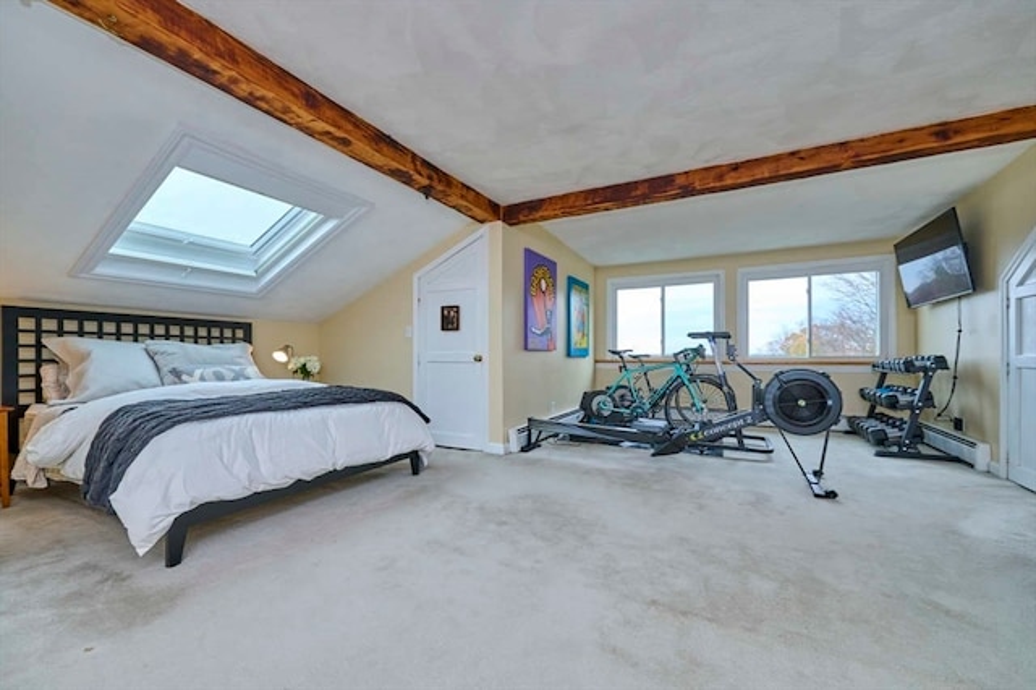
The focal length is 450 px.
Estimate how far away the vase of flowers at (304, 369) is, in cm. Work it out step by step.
Endpoints: (287, 368), (321, 368)
Physical span ~ 37.3 cm
Apparent span = 321 - 287 = 34 px
Depth = focal length * physical span / apparent span = 450 * 37.3 / 34 = 493.7 cm
